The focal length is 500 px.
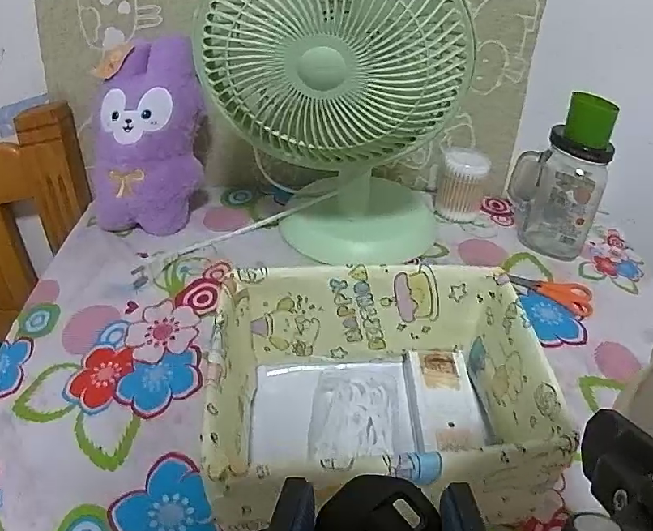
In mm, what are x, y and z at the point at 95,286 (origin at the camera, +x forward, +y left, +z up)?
(477, 239, -13)

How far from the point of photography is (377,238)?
0.509 metres

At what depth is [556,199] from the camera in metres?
0.488

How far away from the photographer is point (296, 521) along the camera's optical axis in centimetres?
9.0

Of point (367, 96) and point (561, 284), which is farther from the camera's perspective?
point (561, 284)

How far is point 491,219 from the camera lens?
0.586 metres

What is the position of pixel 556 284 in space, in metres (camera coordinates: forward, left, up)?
(0.487, -0.240, -0.014)

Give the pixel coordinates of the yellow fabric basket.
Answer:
(237, 357)

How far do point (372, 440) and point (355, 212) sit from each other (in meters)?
0.273

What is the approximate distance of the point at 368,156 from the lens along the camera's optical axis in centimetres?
41.8

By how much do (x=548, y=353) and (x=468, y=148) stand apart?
1.000ft

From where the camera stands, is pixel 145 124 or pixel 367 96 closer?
pixel 367 96

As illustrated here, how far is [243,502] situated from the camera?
22.2 centimetres

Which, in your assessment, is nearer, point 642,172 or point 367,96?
point 367,96

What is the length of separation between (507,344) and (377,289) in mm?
96

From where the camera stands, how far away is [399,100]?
0.356 meters

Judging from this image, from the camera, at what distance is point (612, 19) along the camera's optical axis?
487mm

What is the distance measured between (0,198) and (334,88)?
0.515 metres
